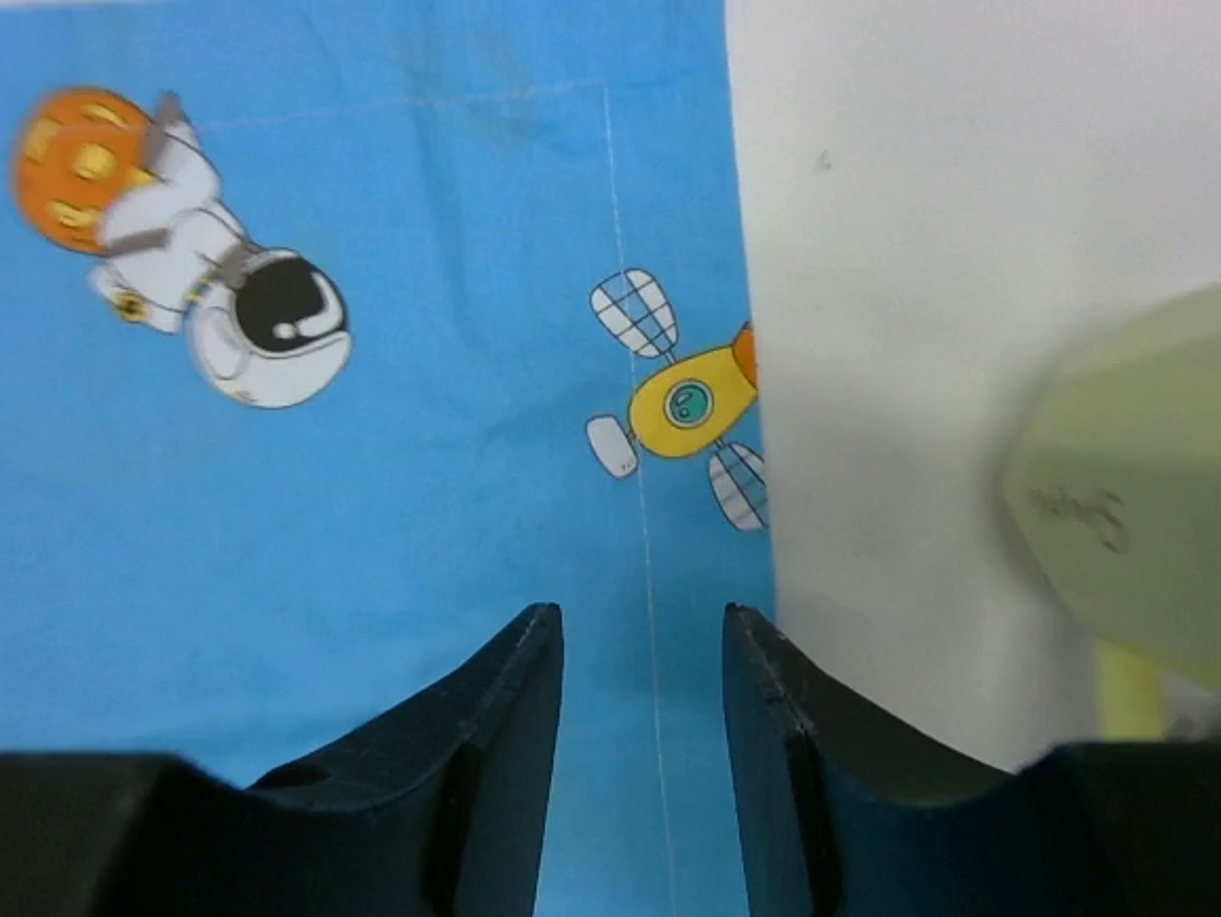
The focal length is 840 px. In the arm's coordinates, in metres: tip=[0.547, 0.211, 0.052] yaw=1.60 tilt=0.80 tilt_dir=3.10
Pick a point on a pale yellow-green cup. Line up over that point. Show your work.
Pale yellow-green cup: pixel (1194, 508)
Where the gripper would land: (627, 579)
Offset right in the picture ≈ 0.085 m
Offset up in the picture ≈ 0.021 m
Picture right, in the arm's axes = (cos(yaw), sin(yaw)) = (cos(1.60), sin(1.60)) = (-0.029, 1.000)
Picture up, in the arm's axes = (-sin(yaw), cos(yaw)) = (-1.000, -0.029)
Move = offset right · picture right + offset up · picture up = 0.085 · (-0.029, 1.000) + 0.021 · (-1.000, -0.029) = (-0.023, 0.084) m
Target = tip + move = (0.547, 0.211) + (-0.023, 0.084) = (0.524, 0.295) m
Length of the move = √((-0.023)² + 0.084²) = 0.087 m
Lined up before moving (within 0.02 m)? 0.087 ≥ 0.02, so no
